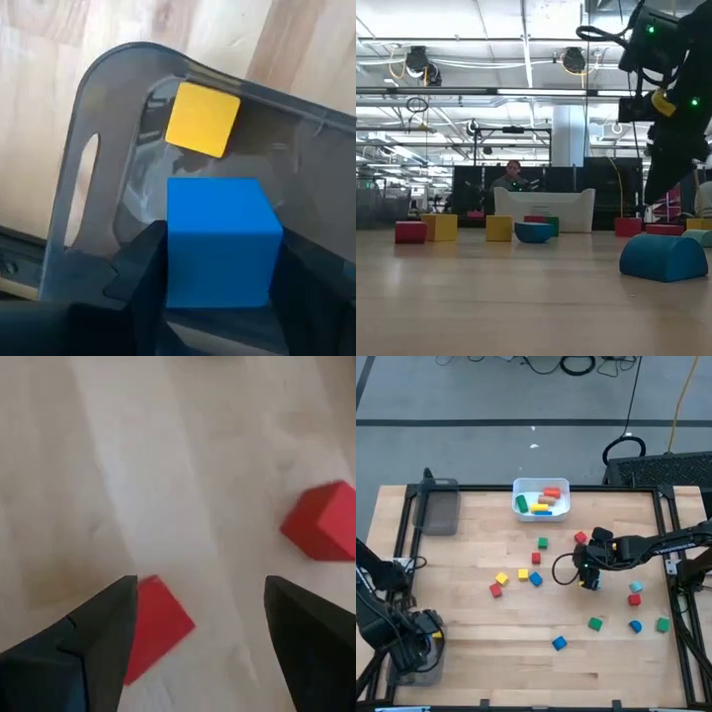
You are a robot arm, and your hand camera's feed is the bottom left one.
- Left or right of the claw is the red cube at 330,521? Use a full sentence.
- With the gripper as reference, the red cube at 330,521 sits to the right.
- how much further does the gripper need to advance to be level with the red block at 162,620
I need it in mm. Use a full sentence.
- Measured along the approach axis, the fingertips are short of the red block at 162,620 by 20 millimeters.
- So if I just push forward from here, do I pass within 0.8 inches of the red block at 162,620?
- no
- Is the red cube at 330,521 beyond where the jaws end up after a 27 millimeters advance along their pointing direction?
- yes
